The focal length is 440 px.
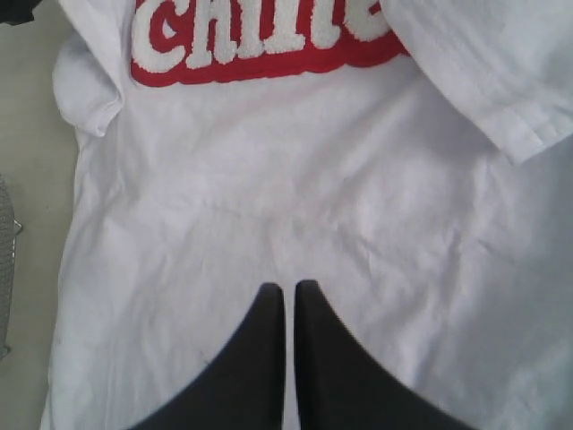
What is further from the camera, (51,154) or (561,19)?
(51,154)

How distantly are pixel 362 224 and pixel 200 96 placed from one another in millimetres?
145

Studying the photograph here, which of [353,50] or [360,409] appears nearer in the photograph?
[360,409]

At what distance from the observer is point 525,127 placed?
168 mm

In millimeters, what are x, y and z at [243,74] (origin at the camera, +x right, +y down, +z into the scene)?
(-26, -76, 277)

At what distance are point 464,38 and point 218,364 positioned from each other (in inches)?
6.35

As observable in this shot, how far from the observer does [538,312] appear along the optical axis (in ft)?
0.567

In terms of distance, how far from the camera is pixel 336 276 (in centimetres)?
23.4

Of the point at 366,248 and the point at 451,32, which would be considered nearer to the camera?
the point at 451,32

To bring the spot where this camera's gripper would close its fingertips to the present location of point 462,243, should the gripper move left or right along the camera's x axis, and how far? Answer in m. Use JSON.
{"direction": "right", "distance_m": 0.076}

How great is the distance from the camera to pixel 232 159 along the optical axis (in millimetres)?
278

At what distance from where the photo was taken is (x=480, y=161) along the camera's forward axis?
0.190 metres

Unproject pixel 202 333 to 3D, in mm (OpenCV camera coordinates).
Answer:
(-55, 91, 293)

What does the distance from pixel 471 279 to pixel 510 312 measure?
0.019 meters

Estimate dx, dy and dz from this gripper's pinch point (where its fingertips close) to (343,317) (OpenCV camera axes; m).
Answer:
(0.029, 0.030, 0.111)

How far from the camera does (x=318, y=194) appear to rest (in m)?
0.241

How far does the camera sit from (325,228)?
0.779 ft

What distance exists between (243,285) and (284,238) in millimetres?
44

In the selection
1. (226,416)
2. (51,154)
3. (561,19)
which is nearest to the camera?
(226,416)

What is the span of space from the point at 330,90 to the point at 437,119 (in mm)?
62

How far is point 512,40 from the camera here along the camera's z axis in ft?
0.560

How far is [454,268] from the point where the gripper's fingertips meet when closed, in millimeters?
105

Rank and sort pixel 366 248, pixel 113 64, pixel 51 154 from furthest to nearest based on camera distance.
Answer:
pixel 51 154
pixel 113 64
pixel 366 248

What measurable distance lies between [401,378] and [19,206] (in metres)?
0.429

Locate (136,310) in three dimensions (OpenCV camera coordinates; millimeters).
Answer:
(-111, 86, 332)

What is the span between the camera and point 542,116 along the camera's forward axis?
0.545 feet

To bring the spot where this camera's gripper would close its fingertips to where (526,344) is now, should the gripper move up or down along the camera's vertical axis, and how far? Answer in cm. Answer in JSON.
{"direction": "down", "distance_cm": 2.4}
